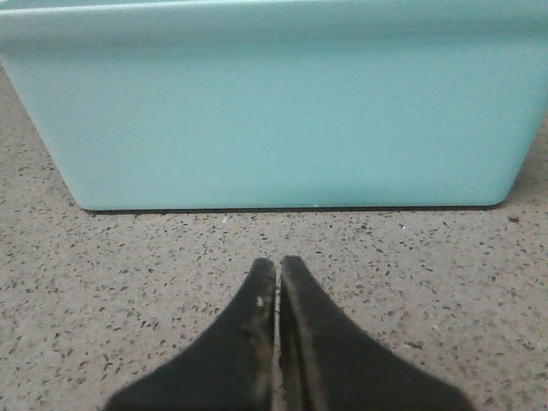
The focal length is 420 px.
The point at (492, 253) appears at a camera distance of 7.5 inches.
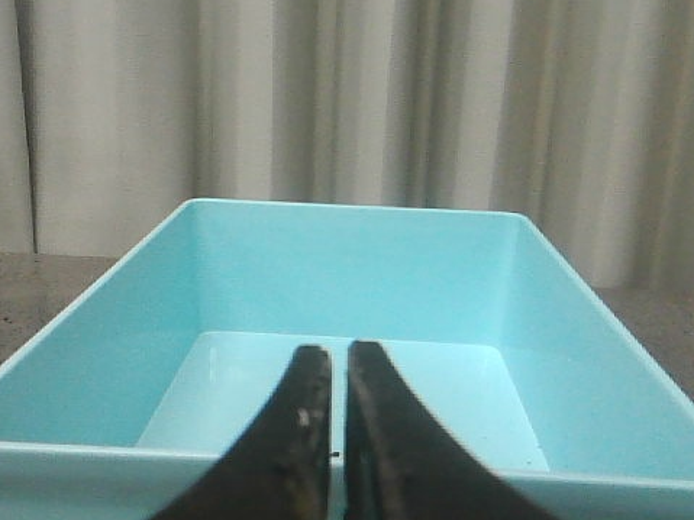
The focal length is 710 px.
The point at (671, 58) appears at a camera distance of 25.2 inches.
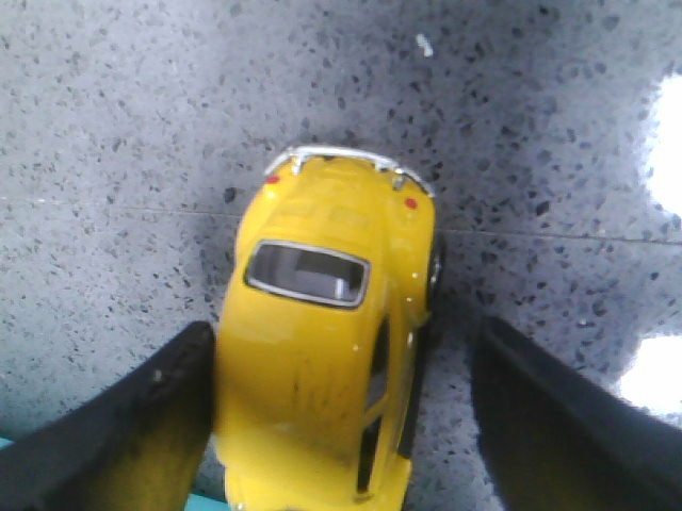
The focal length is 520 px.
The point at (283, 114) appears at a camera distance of 5.1 inches.
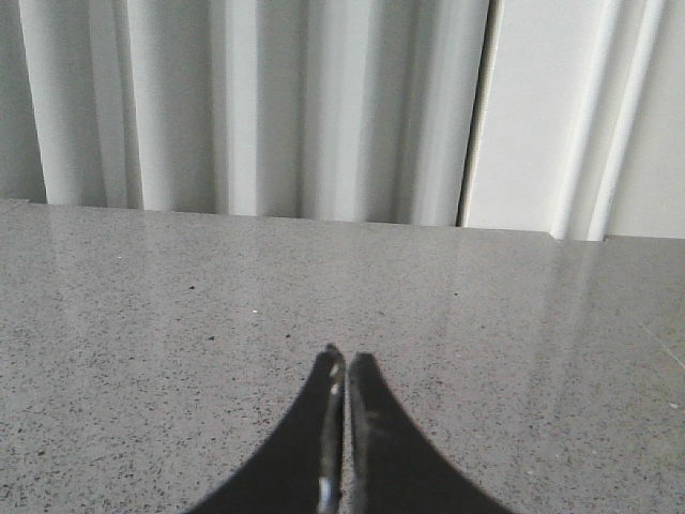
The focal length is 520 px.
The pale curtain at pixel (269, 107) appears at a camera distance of 25.5 inches.
